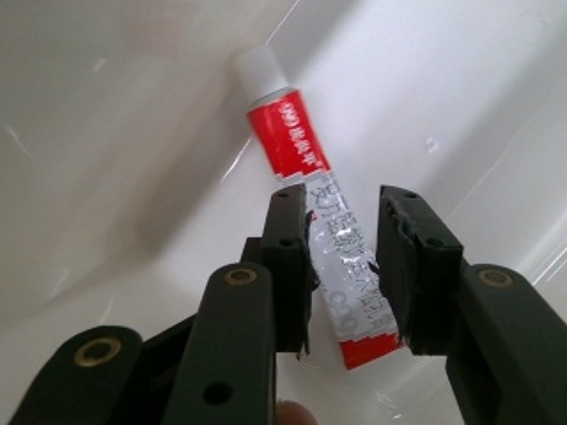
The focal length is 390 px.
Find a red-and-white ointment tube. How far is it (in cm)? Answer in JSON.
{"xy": [344, 294], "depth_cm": 13.9}
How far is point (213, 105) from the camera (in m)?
0.15
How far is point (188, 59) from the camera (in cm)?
14.5
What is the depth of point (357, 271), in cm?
13.6
